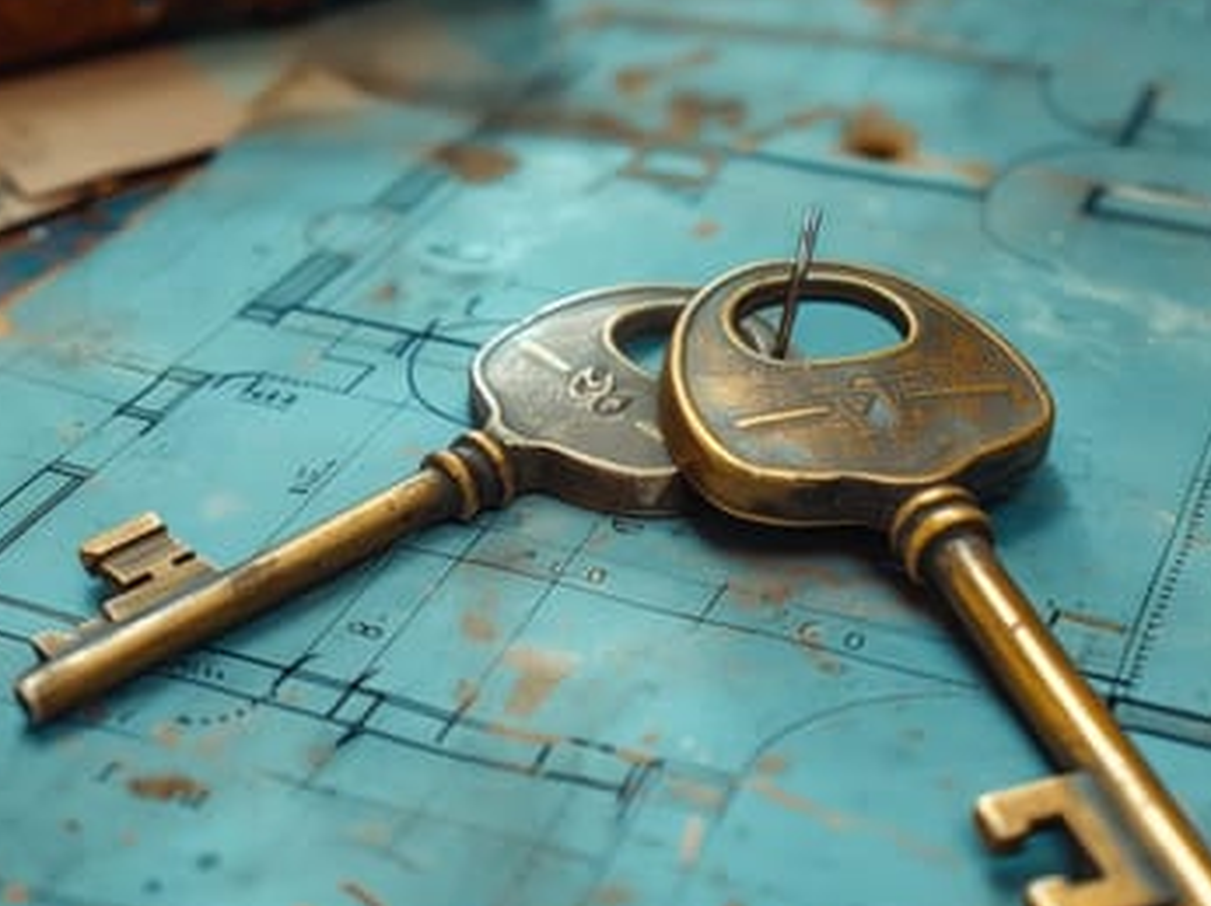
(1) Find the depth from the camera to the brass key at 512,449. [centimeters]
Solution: 27.2 cm, roughly.
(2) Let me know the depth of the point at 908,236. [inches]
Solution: That's 12.6 in.
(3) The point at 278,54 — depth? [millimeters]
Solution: Depth: 370 mm.
